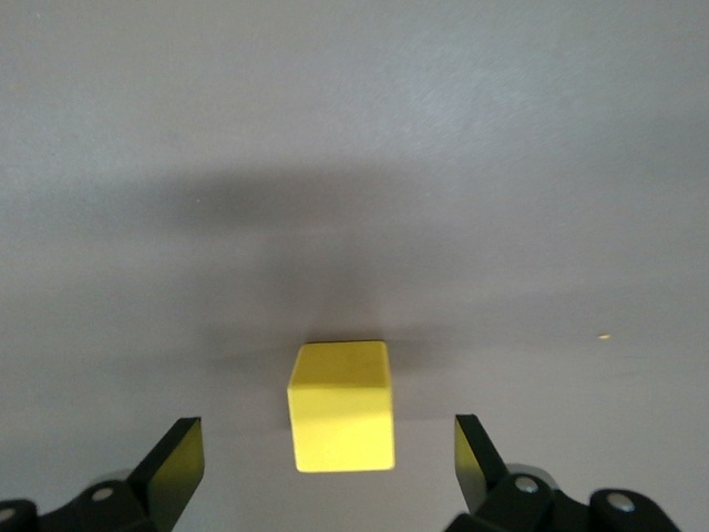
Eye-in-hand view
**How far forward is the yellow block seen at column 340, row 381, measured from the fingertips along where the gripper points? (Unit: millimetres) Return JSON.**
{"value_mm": 47}

